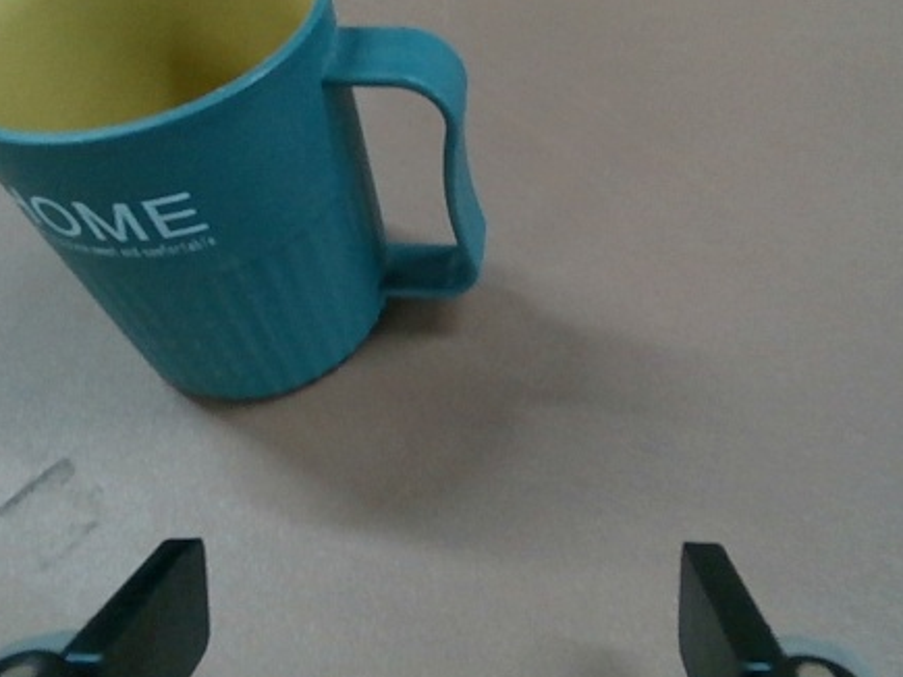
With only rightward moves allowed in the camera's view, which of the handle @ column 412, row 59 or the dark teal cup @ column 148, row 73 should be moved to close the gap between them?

the dark teal cup

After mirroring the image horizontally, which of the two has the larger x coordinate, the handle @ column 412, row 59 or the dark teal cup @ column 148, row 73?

the dark teal cup

